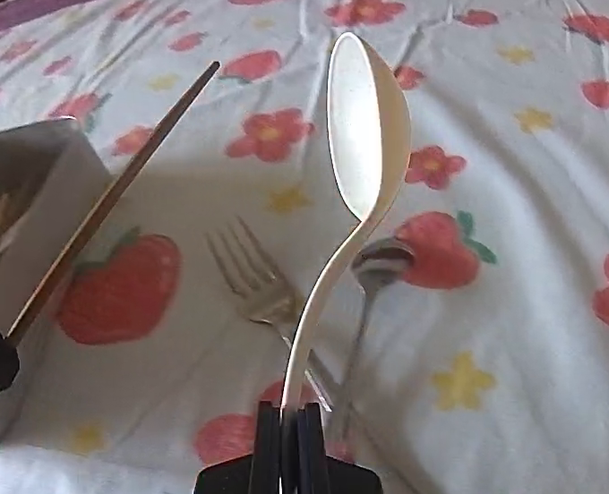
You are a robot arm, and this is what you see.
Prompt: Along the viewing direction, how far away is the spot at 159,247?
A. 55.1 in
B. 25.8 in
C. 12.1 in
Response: C

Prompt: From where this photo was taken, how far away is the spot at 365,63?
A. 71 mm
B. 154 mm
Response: B

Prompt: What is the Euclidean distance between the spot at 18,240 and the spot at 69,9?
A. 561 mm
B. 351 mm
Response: A

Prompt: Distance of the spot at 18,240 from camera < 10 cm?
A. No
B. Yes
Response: A

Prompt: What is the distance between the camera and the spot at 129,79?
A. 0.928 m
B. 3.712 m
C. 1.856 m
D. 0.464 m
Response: D

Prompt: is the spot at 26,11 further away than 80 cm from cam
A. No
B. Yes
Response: B

